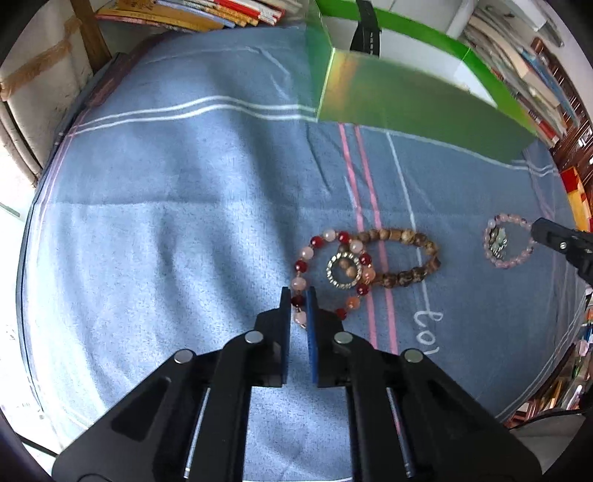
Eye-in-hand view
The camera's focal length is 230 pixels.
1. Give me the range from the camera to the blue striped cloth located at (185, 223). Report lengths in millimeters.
142 mm
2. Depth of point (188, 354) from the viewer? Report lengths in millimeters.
65 mm
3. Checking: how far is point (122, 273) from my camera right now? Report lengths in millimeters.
128 mm
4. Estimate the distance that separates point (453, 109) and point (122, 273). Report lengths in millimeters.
298 mm
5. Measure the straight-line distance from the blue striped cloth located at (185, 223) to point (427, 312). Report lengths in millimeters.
181 mm
